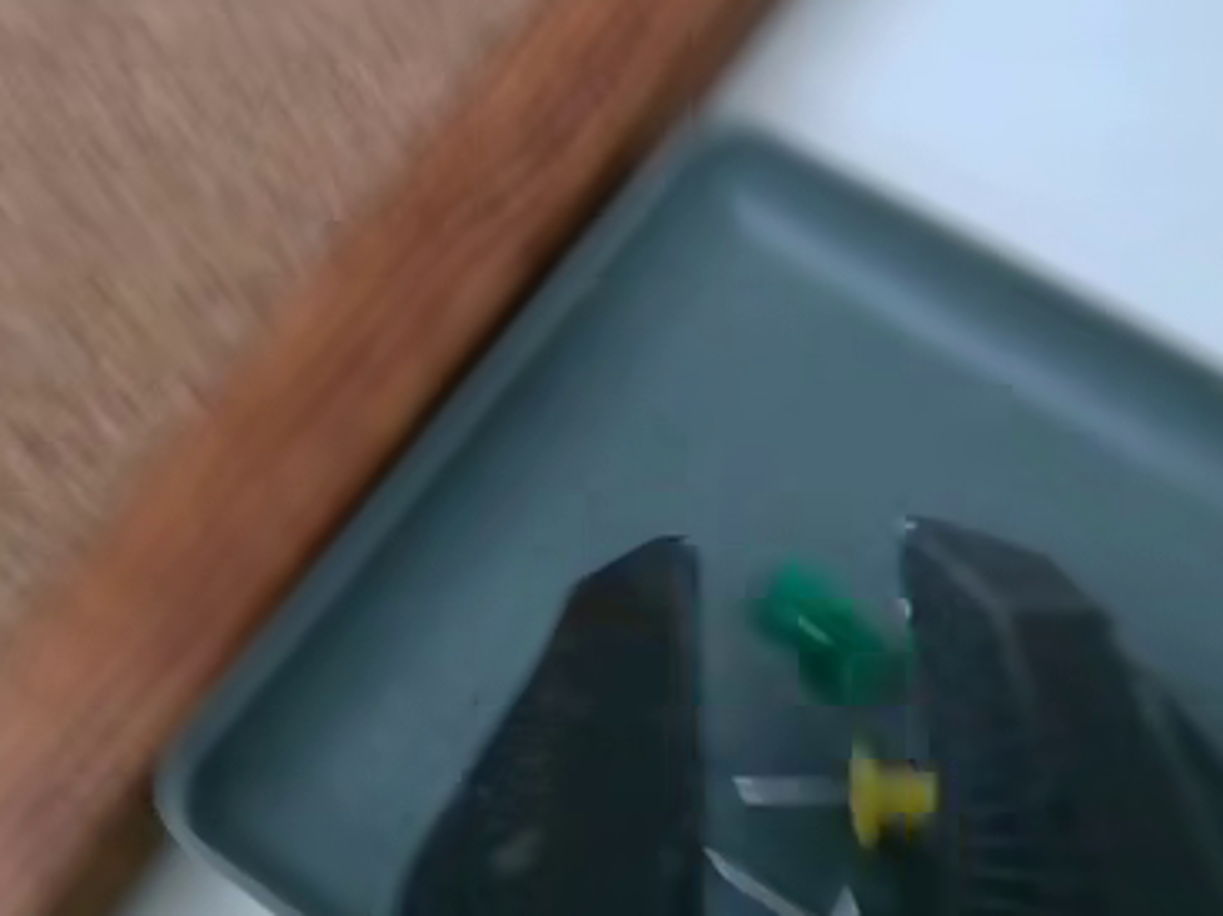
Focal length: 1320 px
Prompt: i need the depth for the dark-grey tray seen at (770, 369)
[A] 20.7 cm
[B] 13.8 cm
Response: [B] 13.8 cm

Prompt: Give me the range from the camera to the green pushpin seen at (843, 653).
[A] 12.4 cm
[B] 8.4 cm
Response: [A] 12.4 cm

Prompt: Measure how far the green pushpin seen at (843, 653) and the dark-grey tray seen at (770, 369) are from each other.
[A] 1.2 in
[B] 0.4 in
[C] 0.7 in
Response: [A] 1.2 in

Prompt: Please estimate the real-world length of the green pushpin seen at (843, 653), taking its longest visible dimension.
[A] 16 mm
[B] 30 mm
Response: [A] 16 mm

